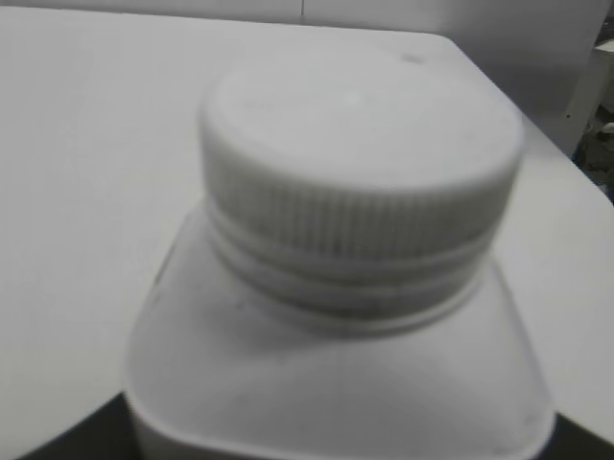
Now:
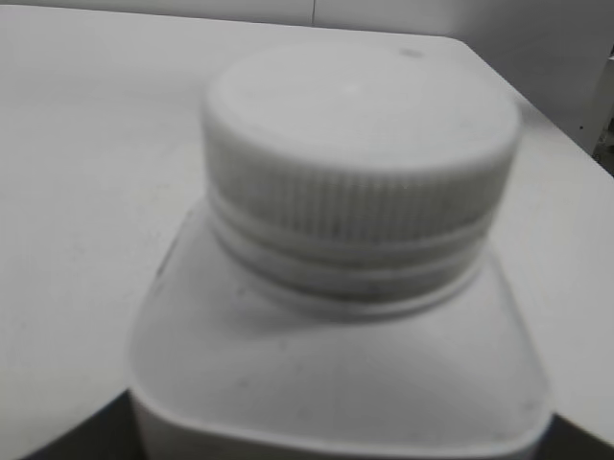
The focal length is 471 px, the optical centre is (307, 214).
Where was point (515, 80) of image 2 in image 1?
[502, 76]
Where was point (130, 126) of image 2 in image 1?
[127, 132]
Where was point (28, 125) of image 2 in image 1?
[28, 132]
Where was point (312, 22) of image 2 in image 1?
[301, 19]
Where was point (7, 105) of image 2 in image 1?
[7, 112]
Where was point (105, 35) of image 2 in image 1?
[99, 37]
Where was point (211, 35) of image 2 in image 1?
[203, 36]
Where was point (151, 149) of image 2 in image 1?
[147, 156]
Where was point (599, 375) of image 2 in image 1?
[559, 368]
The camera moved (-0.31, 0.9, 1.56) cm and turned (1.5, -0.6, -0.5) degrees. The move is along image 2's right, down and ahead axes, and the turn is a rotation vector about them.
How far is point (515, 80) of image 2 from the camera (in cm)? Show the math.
Same point in image 1: (502, 76)
Lens distortion: small
Without the rotation = (502, 76) rotated by (-1.5, 0.6, 0.5) degrees = (508, 90)
Shift in y = 90 - 80 = 10 px
Pixels from centre = 90 - 214 = -124 px
Depth = (focal length * move down - pixels from centre * move ahead) / shift = (471 * 0.9 - (-124) * 1.56) / 10 = (423.9 - (-193.44)) / 10 = 617.34 / 10 = 61.7 cm
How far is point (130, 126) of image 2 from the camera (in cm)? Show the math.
Same point in image 1: (127, 132)
Lens distortion: small
Without the rotation = (127, 132) rotated by (-1.5, 0.6, 0.5) degrees = (134, 143)
Shift in y = 143 - 126 = 17 px
Pixels from centre = 143 - 214 = -71 px
Depth = (focal length * move down - pixels from centre * move ahead) / shift = (471 * 0.9 - (-71) * 1.56) / 17 = (423.9 - (-110.76)) / 17 = 534.66 / 17 = 31.5 cm
